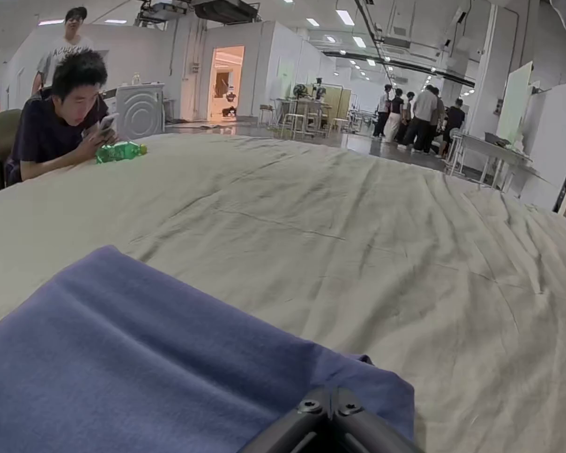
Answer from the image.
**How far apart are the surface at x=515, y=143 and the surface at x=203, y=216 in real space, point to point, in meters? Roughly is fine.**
Looks like 4.04 m.

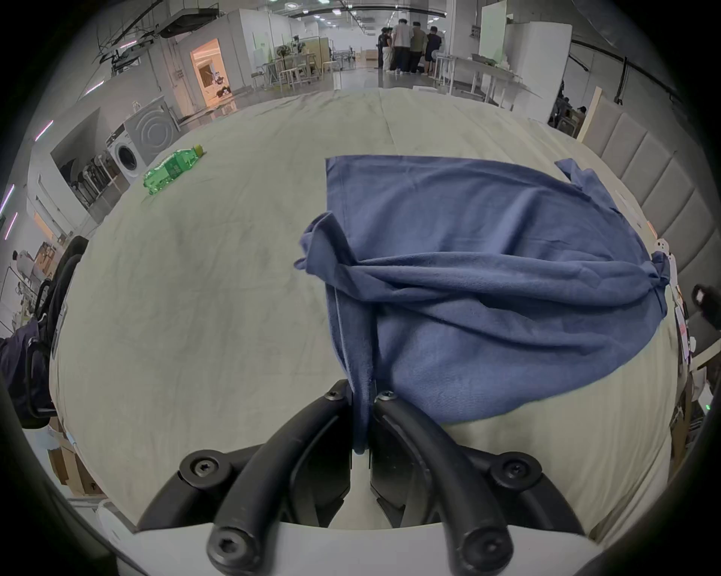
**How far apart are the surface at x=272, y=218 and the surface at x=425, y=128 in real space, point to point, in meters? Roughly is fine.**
Looks like 0.33 m.

